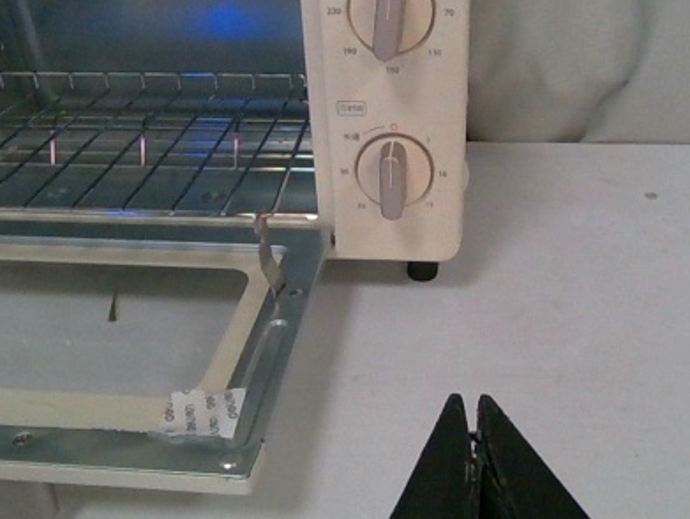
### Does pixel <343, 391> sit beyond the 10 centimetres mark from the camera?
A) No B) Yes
B)

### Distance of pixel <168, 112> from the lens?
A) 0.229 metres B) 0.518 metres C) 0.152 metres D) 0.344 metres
B)

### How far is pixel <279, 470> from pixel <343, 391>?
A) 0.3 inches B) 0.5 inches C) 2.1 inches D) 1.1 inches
C)

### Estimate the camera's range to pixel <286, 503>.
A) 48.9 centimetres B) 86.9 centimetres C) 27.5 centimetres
C)

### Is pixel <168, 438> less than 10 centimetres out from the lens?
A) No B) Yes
A)

